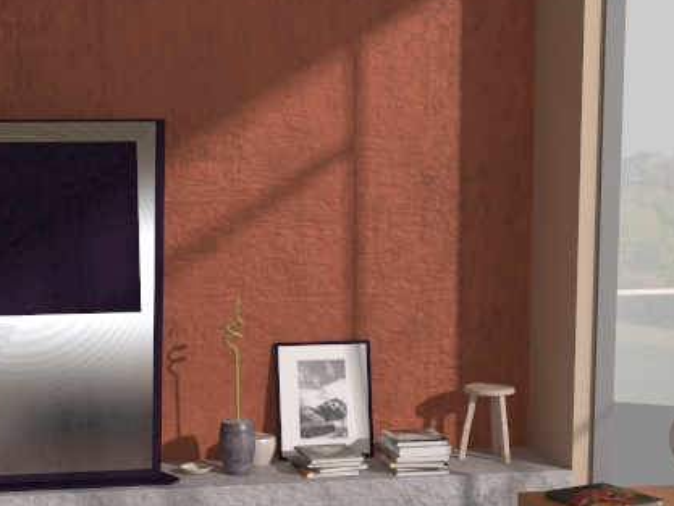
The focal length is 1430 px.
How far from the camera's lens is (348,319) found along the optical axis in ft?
22.4

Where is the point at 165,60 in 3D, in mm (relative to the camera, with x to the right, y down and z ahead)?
(-779, -867, 6569)

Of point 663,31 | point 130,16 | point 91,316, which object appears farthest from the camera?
point 663,31

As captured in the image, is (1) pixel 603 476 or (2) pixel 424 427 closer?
(1) pixel 603 476

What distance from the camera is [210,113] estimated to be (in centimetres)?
663

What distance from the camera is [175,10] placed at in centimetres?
657

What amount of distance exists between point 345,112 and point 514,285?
118cm

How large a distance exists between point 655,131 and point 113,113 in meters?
17.9

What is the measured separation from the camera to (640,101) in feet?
76.8

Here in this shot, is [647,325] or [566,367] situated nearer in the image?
[566,367]

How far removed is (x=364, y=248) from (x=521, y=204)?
79 centimetres

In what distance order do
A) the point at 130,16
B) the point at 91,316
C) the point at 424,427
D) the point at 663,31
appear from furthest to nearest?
the point at 663,31 > the point at 424,427 > the point at 130,16 > the point at 91,316

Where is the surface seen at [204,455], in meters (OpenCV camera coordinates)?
(-0.63, 0.96, 6.72)

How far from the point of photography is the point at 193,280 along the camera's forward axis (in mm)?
6656

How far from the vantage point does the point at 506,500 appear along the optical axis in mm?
6450

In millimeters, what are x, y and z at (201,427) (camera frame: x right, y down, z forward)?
(-640, 823, 6708)

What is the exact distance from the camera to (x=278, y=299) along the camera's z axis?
22.2ft

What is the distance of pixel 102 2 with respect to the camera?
6.49 metres

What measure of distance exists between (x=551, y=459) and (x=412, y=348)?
840 millimetres

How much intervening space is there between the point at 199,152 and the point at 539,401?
200 centimetres

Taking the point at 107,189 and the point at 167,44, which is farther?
the point at 167,44

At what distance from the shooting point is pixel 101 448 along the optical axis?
20.1 ft

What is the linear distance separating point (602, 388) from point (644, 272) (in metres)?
17.5
